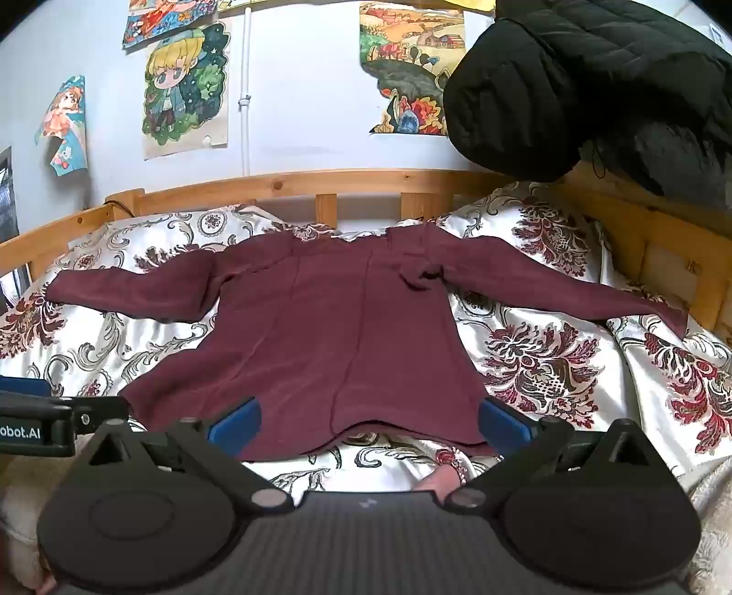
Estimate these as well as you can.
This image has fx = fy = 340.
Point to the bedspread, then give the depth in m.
(549, 357), 0.362 meters
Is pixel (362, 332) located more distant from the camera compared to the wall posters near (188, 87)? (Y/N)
N
